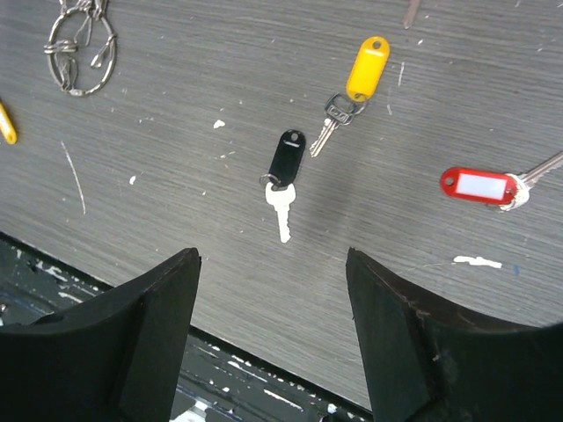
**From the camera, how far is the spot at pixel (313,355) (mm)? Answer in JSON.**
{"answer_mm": 301}

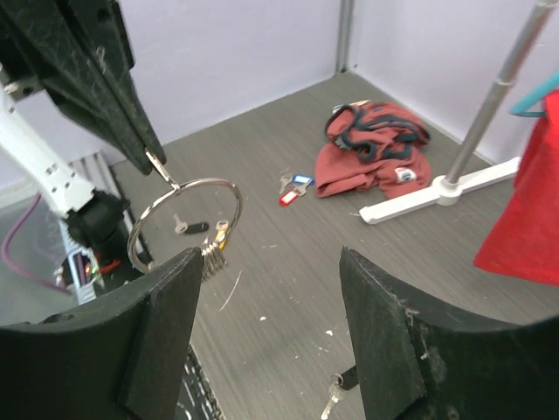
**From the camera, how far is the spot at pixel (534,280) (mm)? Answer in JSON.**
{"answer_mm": 416}

